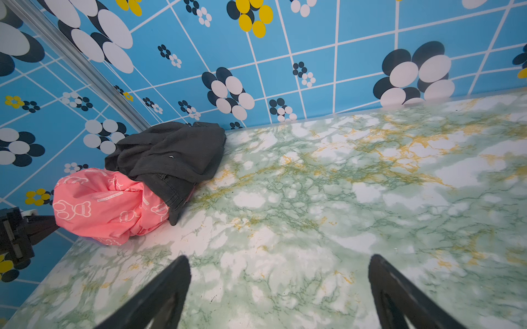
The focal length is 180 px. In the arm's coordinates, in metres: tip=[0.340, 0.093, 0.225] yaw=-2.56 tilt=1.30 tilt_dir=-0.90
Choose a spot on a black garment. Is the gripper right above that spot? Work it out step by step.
Black garment: pixel (171, 156)
Where the gripper would land: (330, 325)
Offset right in the image ~ -0.304 m
Offset up in the image ~ 0.296 m
Image right, in the arm's axes = (cos(yaw), sin(yaw)) = (cos(-2.56), sin(-2.56)) = (-0.836, -0.549)
Image up, in the arm's axes = (-sin(yaw), cos(yaw)) = (0.549, -0.836)
Move = offset right * image right + offset up * image up = -0.304 * (-0.836, -0.549) + 0.296 * (0.549, -0.836) = (0.417, -0.081) m
Target = tip + move = (0.340, 0.093) + (0.417, -0.081) = (0.757, 0.012) m
Length of the move = sqrt(0.417**2 + (-0.081)**2) = 0.425 m
Lined up (within 0.02 m)? 0.425 >= 0.02, so no
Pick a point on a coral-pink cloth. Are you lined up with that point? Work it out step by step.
Coral-pink cloth: pixel (107, 207)
Where the gripper would land: (330, 325)
Offset right in the image ~ -0.382 m
Offset up in the image ~ 0.171 m
Image right, in the arm's axes = (cos(yaw), sin(yaw)) = (cos(-2.56), sin(-2.56)) = (-0.836, -0.549)
Image up, in the arm's axes = (-sin(yaw), cos(yaw)) = (0.549, -0.836)
Move = offset right * image right + offset up * image up = -0.382 * (-0.836, -0.549) + 0.171 * (0.549, -0.836) = (0.413, 0.067) m
Target = tip + move = (0.340, 0.093) + (0.413, 0.067) = (0.753, 0.160) m
Length of the move = sqrt(0.413**2 + 0.067**2) = 0.418 m
Lined up (within 0.02 m)? 0.418 >= 0.02, so no
